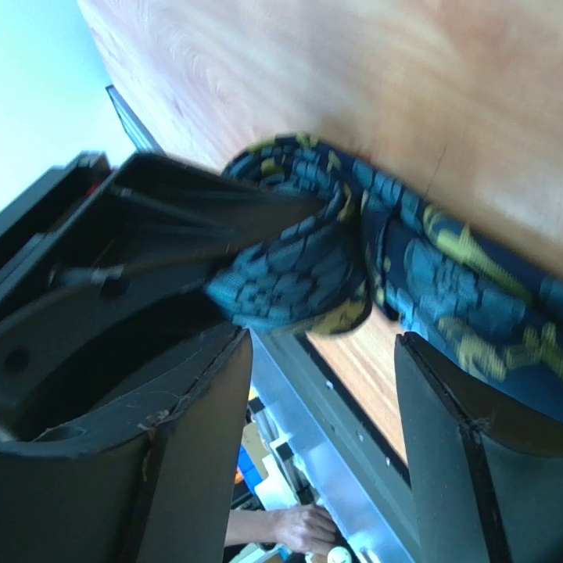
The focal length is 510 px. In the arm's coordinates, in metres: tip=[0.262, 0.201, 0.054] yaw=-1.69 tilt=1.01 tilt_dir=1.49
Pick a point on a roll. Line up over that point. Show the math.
Roll: pixel (298, 276)
Where the gripper would land: (405, 291)
Gap right in the image ≈ -0.025 m
Gap up in the image ≈ -0.002 m
Image right, in the arm's axes = (cos(yaw), sin(yaw)) = (cos(-1.69), sin(-1.69)) = (-0.119, -0.993)
Image up, in the arm's axes = (-sin(yaw), cos(yaw)) = (0.993, -0.119)
Move = gap right × image right + gap up × image up = -0.025 × (-0.119, -0.993) + (-0.002) × (0.993, -0.119) = (0.001, 0.025) m
Goal = tip + move = (0.262, 0.201) + (0.001, 0.025) = (0.263, 0.226) m
Distance to move = √(0.001² + 0.025²) = 0.025 m
Lined up before the move (within 0.02 m)? 0.025 ≥ 0.02, so no
